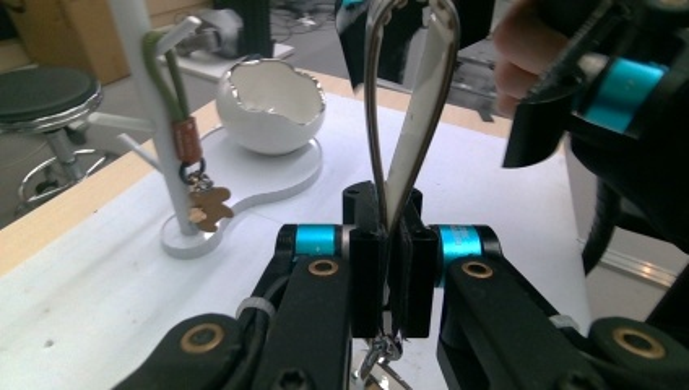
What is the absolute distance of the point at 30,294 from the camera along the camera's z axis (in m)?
0.300

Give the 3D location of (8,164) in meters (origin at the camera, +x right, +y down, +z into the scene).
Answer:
(-1.312, -0.118, 1.369)

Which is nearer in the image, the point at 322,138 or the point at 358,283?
the point at 358,283

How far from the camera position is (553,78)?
0.124 metres

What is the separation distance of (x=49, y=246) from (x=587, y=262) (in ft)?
1.824

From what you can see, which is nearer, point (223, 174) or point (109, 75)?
point (223, 174)

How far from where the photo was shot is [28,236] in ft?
1.199

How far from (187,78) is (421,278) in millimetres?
2306

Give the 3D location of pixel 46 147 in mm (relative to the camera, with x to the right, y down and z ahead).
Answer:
(-1256, -203, 1471)

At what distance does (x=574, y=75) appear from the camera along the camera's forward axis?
12.4cm

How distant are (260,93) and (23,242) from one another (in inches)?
11.96

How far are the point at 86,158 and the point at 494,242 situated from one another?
151.9 centimetres

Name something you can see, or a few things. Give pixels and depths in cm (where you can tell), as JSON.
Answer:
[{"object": "strap", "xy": [407, 138], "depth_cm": 8.7}, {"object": "bowl", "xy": [272, 104]}, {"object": "white post", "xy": [150, 104], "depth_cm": 25.6}]

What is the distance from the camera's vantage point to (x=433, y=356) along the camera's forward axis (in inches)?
11.30

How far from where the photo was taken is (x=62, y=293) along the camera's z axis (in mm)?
303

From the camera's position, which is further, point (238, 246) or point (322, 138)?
point (322, 138)

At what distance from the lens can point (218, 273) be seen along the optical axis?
1.088ft

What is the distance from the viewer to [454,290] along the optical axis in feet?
0.229
